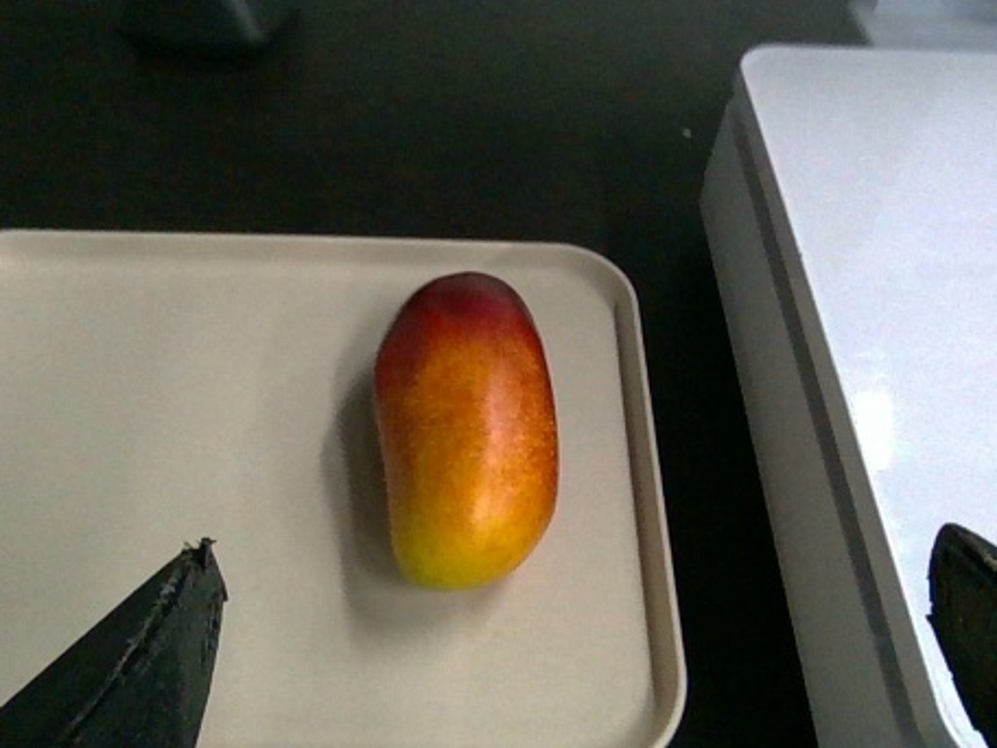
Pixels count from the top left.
the dark red mango side-to-side offset (cm) ... left by 1.7
the beige tray separation from fingertips (cm) ... 27.0
the dark red mango distance along gripper axis (cm) ... 14.4
